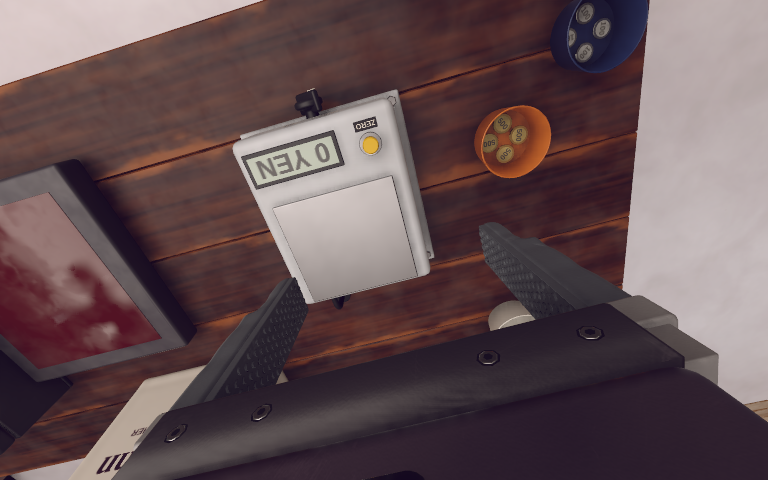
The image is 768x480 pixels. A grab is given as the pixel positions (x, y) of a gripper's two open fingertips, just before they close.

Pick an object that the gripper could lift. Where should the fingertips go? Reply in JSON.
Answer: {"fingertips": [[461, 125], [499, 129]]}

